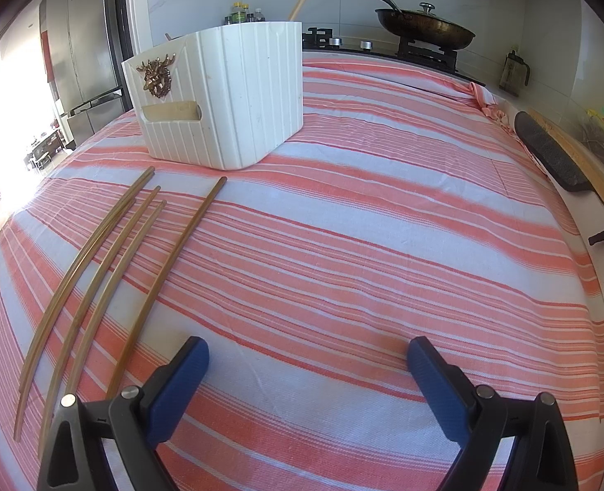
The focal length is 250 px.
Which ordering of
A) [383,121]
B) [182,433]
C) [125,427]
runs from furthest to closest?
[383,121], [182,433], [125,427]

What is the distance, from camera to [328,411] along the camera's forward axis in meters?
0.089

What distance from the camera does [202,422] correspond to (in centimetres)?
8.4

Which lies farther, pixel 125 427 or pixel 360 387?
pixel 360 387

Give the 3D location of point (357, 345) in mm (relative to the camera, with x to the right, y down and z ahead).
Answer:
(25, 46, 108)

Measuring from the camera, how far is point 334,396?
93 mm

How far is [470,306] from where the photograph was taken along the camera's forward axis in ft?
0.381

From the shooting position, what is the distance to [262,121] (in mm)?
195

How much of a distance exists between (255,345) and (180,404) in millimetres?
45

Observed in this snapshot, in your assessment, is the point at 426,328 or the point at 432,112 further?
the point at 432,112

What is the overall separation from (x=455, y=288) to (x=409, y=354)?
0.175 feet

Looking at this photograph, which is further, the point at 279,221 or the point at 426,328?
the point at 279,221

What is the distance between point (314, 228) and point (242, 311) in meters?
0.067

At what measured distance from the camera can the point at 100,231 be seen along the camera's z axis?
0.545 ft

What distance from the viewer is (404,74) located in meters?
0.419

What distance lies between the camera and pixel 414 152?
8.79 inches

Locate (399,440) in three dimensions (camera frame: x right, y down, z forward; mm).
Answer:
(41, 81, 77)

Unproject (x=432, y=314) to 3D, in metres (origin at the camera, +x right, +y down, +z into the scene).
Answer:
(0.068, 0.035, 0.116)

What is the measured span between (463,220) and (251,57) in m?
0.198

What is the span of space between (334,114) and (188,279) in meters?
0.261

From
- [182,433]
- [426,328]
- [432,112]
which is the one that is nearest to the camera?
[182,433]

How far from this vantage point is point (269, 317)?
11.9 centimetres

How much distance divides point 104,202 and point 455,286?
302mm
